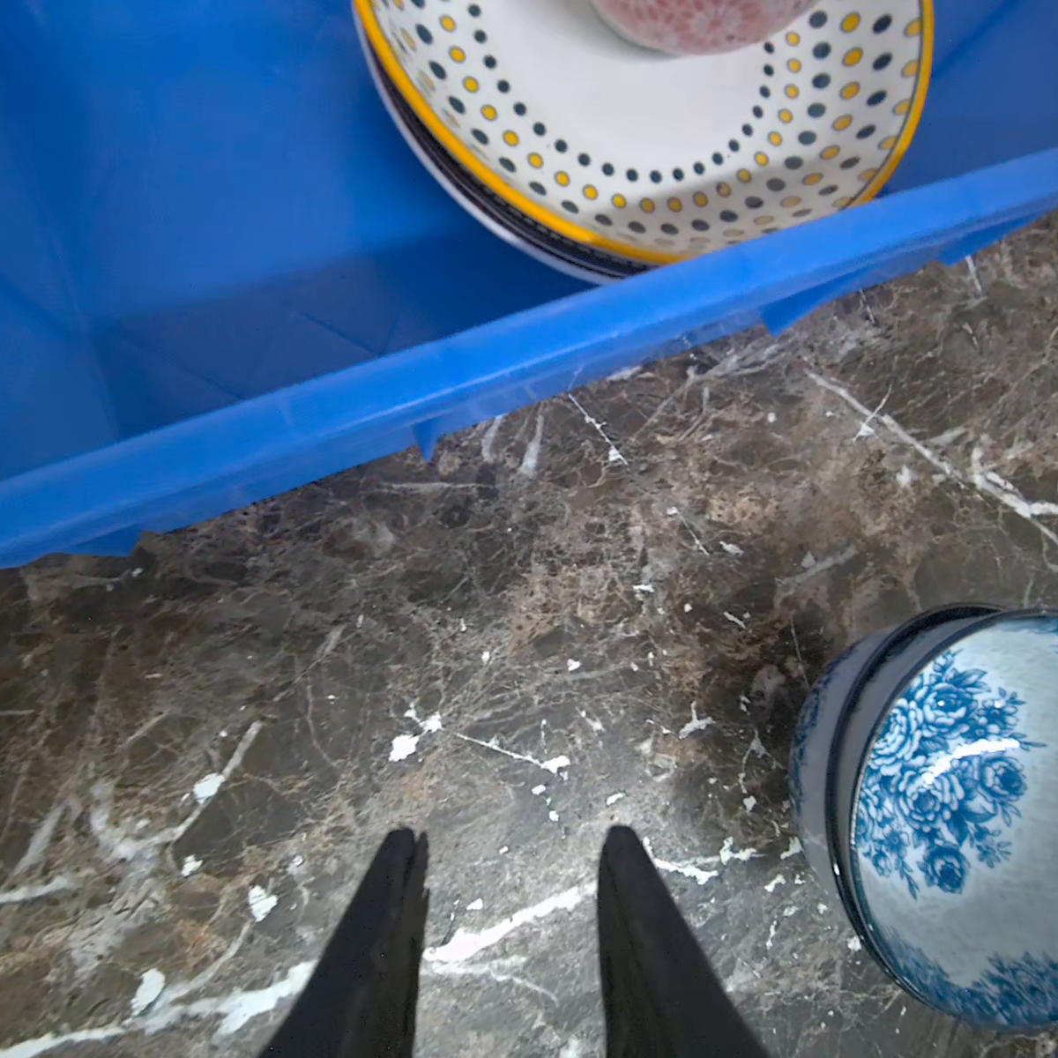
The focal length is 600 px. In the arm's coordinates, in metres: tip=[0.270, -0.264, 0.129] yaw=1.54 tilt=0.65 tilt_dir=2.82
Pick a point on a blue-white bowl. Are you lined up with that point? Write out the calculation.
Blue-white bowl: at (1000, 777)
Going straight down, the gripper lands at: (430, 736)
Gap right in the picture ≈ 0.205 m
Gap up in the picture ≈ -0.017 m
Picture right, in the arm's axes = (cos(yaw), sin(yaw)) = (cos(1.54), sin(1.54)) = (0.031, 1.000)
Picture up, in the arm's axes = (-sin(yaw), cos(yaw)) = (-1.000, 0.031)
Move = gap right · picture right + gap up · picture up = 0.205 · (0.031, 1.000) + (-0.017) · (-1.000, 0.031) = (0.023, 0.204) m
Target = tip + move = (0.270, -0.264) + (0.023, 0.204) = (0.293, -0.060) m
Length of the move = √(0.023² + 0.204²) = 0.205 m
Lined up (within 0.02 m)? 0.205 ≥ 0.02, so no
